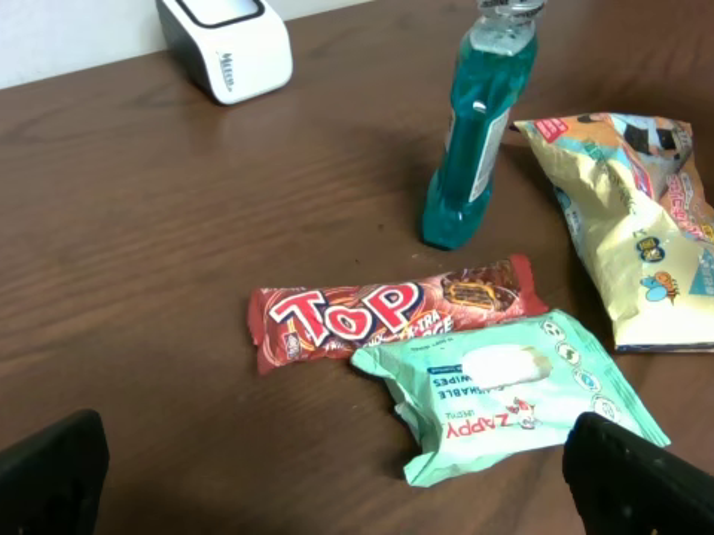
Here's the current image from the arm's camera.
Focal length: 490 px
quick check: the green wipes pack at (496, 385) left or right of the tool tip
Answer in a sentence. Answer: For alignment with the green wipes pack at (496, 385), the direction of travel is right.
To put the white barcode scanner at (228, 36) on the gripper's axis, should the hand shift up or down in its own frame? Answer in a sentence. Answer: In the gripper frame, pointing straight at the white barcode scanner at (228, 36) requires the gripper to move up.
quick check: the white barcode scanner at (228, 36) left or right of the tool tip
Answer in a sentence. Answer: For alignment with the white barcode scanner at (228, 36), the direction of travel is left.
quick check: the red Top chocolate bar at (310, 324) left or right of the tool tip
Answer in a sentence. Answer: For alignment with the red Top chocolate bar at (310, 324), the direction of travel is left.
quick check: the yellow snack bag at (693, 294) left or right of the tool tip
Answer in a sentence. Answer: For alignment with the yellow snack bag at (693, 294), the direction of travel is right.
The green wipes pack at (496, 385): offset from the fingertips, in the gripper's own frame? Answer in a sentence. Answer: Using the gripper's own axes, the move from the fingertips to the green wipes pack at (496, 385) is 75mm to the right, 72mm down and 103mm forward.
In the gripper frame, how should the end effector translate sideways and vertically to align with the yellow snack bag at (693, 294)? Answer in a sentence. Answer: The alignment correction needed for the yellow snack bag at (693, 294) in the gripper's own frame is 186mm to the right and 48mm down.
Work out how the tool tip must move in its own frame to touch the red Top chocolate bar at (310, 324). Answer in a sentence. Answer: Using the gripper's own axes, the move from the fingertips to the red Top chocolate bar at (310, 324) is 11mm to the left, 68mm down and 148mm forward.
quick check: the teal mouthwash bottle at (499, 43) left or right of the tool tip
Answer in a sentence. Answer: For alignment with the teal mouthwash bottle at (499, 43), the direction of travel is right.
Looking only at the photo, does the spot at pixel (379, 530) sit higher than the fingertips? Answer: No.
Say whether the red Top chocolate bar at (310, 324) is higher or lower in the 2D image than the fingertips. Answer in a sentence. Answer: In the 2D image, the red Top chocolate bar at (310, 324) appears higher than the fingertips.
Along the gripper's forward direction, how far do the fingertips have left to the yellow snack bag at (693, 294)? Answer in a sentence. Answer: In the gripper's forward direction, the gap from the tips to the yellow snack bag at (693, 294) measures 144mm.
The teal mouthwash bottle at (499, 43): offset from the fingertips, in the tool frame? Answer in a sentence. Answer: Using the gripper's own axes, the move from the fingertips to the teal mouthwash bottle at (499, 43) is 82mm to the right, 68mm up and 189mm forward.
